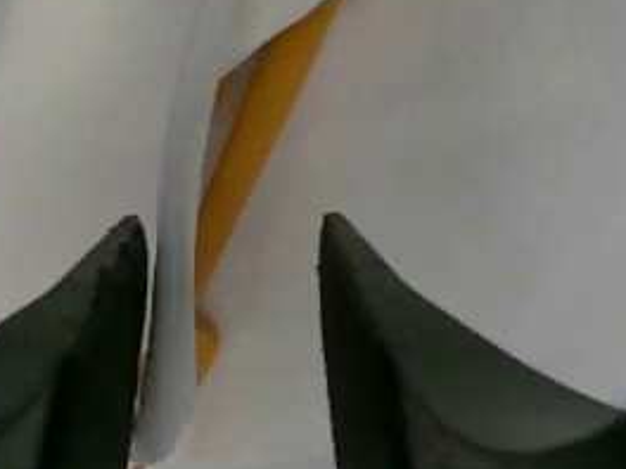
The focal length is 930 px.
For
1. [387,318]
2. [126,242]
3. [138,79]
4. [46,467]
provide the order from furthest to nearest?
1. [138,79]
2. [126,242]
3. [387,318]
4. [46,467]

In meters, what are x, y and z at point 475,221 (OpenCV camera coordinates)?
(0.030, -0.003, 0.179)

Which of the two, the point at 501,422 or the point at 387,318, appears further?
the point at 387,318

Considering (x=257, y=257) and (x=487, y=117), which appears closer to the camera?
(x=487, y=117)

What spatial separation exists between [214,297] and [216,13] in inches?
2.87

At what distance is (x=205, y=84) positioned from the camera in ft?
0.551

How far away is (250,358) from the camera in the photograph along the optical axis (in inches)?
8.54

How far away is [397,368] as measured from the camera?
0.090 m

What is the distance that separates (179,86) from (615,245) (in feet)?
0.280

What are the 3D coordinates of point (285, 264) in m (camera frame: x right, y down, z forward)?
(-0.006, 0.006, 0.198)

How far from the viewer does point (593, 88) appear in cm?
15.7

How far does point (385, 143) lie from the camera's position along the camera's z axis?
6.84 inches

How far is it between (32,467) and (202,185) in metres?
0.124

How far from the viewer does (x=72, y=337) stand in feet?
0.314

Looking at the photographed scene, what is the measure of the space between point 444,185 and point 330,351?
62mm

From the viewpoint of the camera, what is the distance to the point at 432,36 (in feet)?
0.520

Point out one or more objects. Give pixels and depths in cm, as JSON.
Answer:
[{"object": "orange plastic utensil handle", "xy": [269, 100], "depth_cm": 17.1}]

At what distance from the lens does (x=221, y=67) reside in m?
0.165
